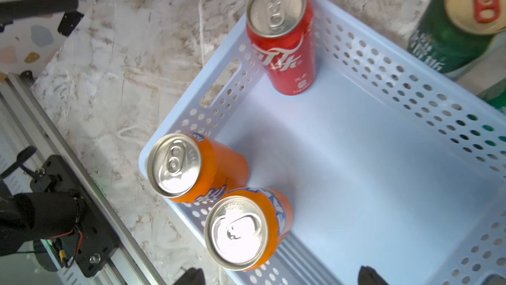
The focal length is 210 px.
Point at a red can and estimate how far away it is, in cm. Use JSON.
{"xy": [278, 8], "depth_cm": 18.4}
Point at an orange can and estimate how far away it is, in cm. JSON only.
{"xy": [195, 169], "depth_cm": 18.4}
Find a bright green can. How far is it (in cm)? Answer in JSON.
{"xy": [475, 11], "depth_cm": 15.5}
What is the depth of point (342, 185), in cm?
26.5
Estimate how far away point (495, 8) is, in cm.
15.2
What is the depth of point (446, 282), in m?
0.216
